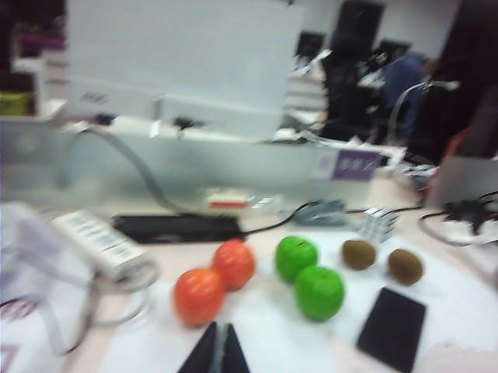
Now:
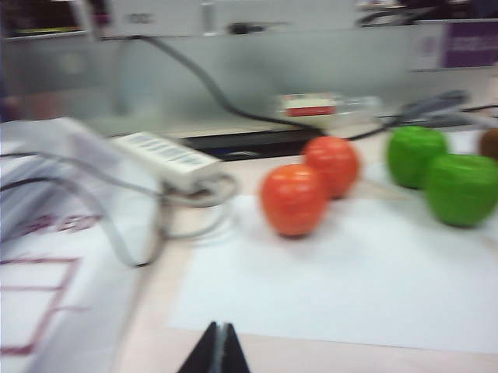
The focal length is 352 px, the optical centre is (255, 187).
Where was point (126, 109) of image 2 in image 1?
[68, 184]
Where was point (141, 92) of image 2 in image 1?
[84, 173]
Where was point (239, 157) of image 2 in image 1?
[163, 242]
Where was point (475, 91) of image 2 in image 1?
[357, 197]
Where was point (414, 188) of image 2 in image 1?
[292, 282]
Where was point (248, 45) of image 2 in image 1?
[183, 147]
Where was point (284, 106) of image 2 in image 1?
[208, 198]
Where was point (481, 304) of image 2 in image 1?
out of view
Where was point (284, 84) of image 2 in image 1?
[210, 178]
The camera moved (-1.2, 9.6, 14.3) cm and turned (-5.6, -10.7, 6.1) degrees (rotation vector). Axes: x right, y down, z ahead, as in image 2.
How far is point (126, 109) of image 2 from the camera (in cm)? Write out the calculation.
Same point in image 1: (68, 184)
Lens distortion: small
With the camera's turn undone = (68, 184) rotated by (5.6, 10.7, -6.1) degrees = (144, 166)
Shift in y = 166 − 109 = 57 px
Pixels from centre = 166 − 187 = -21 px
Depth = (focal length × move down − pixels from centre × move ahead) / shift = (352 × 9.6 − (-21) × 14.3) / 57 = (3379.2 − (-300.3)) / 57 = 3679.5 / 57 = 64.6 cm
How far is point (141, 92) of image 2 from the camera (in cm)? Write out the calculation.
Same point in image 1: (84, 173)
Lens distortion: small
With the camera's turn undone = (84, 173) rotated by (5.6, 10.7, -6.1) degrees = (156, 154)
Shift in y = 154 − 92 = 62 px
Pixels from centre = 154 − 187 = -33 px
Depth = (focal length × move down − pixels from centre × move ahead) / shift = (352 × 9.6 − (-33) × 14.3) / 62 = (3379.2 − (-471.9)) / 62 = 3851.1 / 62 = 62.1 cm
